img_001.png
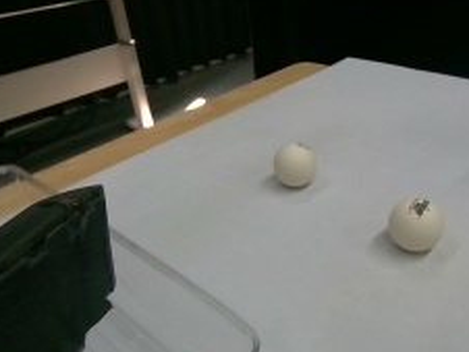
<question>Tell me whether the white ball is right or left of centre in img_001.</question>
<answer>right</answer>
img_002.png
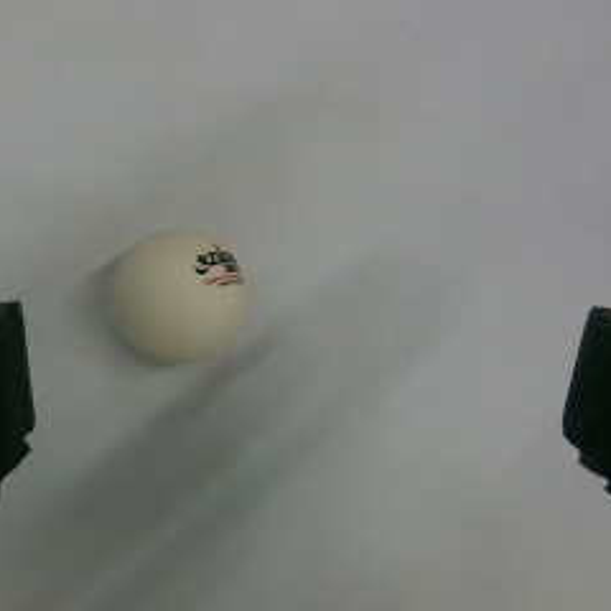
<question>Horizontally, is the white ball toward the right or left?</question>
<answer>left</answer>
